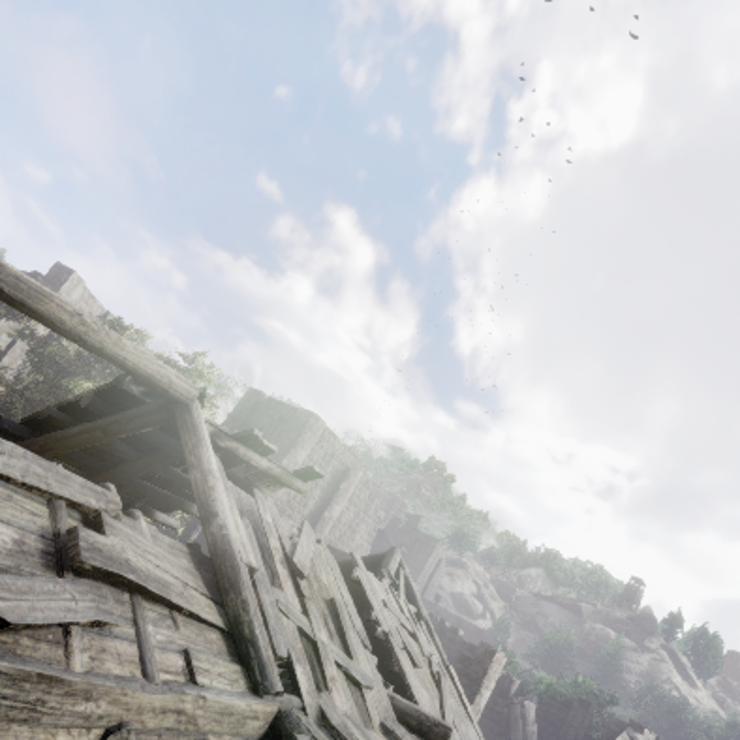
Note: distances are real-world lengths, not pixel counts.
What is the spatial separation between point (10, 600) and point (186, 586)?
8.91ft

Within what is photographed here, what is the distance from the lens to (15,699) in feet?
14.8

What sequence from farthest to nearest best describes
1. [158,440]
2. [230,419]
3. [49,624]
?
[230,419] > [158,440] > [49,624]

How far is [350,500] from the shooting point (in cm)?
3780

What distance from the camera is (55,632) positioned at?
520cm

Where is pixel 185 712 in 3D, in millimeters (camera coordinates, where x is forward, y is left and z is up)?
(5920, 1856, -3496)

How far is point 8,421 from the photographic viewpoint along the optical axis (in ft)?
37.9

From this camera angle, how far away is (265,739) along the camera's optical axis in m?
6.94

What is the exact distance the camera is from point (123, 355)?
30.6 ft

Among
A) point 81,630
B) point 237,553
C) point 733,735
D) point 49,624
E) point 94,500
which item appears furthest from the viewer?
point 733,735

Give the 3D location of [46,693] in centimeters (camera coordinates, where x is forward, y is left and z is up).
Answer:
(470, 252, -257)

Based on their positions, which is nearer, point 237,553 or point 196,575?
point 196,575

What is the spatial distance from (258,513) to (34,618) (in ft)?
18.0

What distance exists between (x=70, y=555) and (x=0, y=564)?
652mm

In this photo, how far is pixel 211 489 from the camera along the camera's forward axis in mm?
9086

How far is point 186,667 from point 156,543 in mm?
1756

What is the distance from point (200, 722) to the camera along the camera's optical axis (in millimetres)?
6093

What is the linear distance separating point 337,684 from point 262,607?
5.64ft

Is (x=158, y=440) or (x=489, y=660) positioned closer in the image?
(x=158, y=440)

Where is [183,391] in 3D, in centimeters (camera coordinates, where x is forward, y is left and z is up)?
(1014, 300, -44)

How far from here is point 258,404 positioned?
36609 mm

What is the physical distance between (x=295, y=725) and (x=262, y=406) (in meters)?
29.9

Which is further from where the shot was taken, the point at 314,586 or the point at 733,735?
the point at 733,735
